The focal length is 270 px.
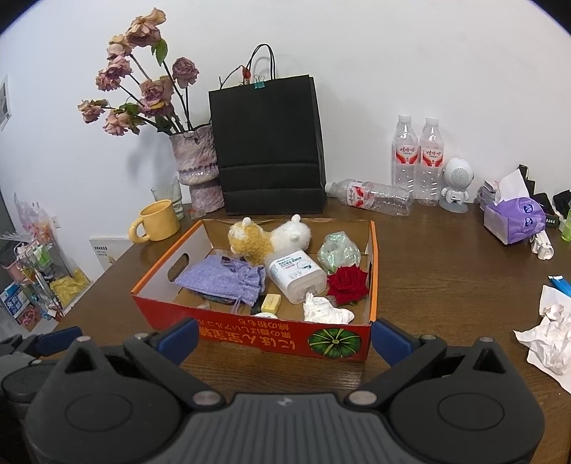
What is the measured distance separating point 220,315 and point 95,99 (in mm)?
1022

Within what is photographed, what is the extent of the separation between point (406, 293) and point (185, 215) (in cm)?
62.6

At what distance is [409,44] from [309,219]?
50.9 centimetres

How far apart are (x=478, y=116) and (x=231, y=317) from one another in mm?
719

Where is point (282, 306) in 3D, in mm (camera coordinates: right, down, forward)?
(-5, 71, 385)

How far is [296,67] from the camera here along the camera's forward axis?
54.0 cm

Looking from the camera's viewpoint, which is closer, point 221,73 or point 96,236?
point 221,73

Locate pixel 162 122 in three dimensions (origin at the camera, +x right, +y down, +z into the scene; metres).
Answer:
(-0.325, -0.355, 0.580)

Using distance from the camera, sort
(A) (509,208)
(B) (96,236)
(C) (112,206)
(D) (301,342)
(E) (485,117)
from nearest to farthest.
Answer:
(D) (301,342)
(A) (509,208)
(E) (485,117)
(C) (112,206)
(B) (96,236)

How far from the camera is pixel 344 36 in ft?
1.509

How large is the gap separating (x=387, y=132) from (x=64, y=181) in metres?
1.466

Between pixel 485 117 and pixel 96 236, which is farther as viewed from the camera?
pixel 96 236

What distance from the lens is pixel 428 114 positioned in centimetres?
52.0

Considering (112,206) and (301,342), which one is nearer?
(301,342)

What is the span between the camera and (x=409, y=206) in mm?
560

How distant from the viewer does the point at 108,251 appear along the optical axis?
1148 millimetres

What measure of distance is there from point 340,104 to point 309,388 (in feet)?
2.023

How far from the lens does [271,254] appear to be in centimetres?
42.4

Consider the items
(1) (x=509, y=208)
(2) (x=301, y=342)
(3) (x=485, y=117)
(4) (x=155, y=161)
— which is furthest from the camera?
(4) (x=155, y=161)

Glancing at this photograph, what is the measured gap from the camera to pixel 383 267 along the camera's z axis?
43.4 centimetres

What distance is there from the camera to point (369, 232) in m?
0.438

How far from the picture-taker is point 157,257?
56.8 centimetres

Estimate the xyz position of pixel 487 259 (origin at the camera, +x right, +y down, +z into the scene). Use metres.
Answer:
(0.387, 0.004, 0.405)
